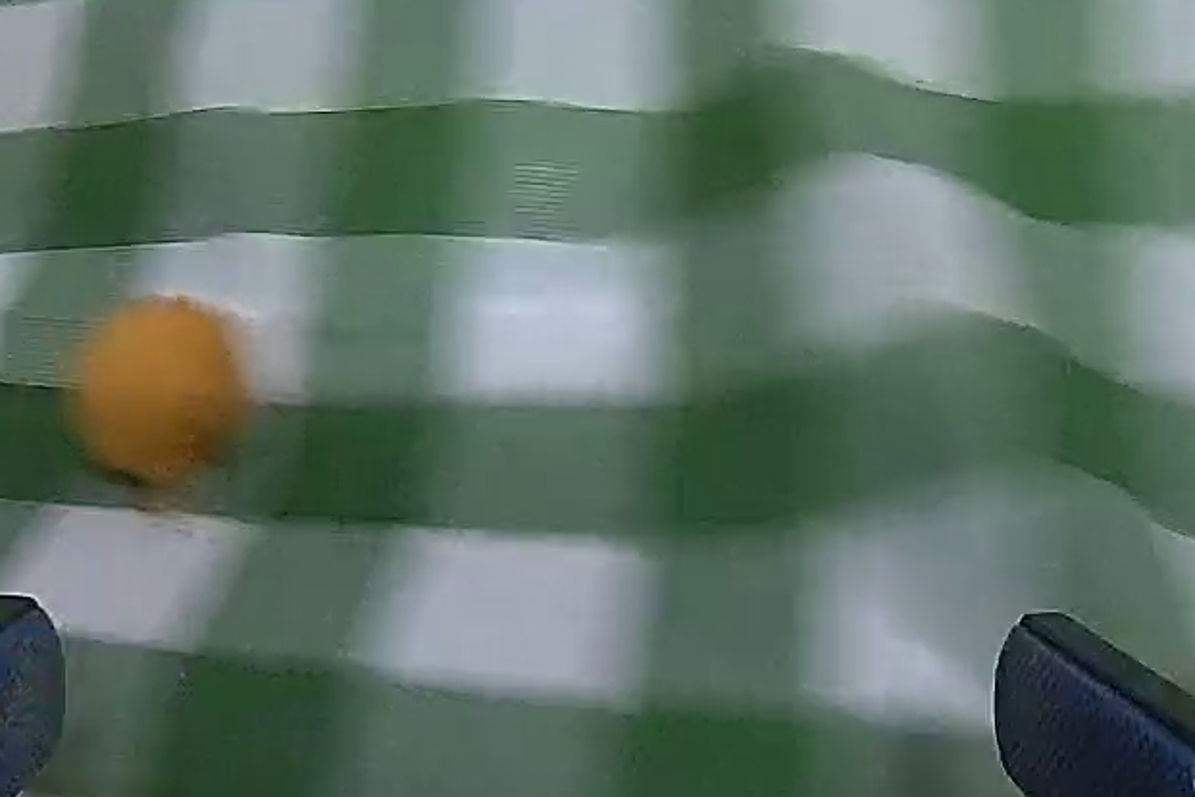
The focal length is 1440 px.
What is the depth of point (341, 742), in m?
0.181
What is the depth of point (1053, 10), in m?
0.242
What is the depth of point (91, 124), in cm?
27.6
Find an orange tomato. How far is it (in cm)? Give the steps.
Position in the image: (162, 387)
Endpoints: (116, 482), (205, 303)
Apparent span = sqrt((205 - 116)^2 + (482 - 303)^2) = 200 px
Actual span ≈ 3.2 cm
Depth = focal length * actual span / apparent span = 1440 * 3.2 / 200 = 23.0 cm
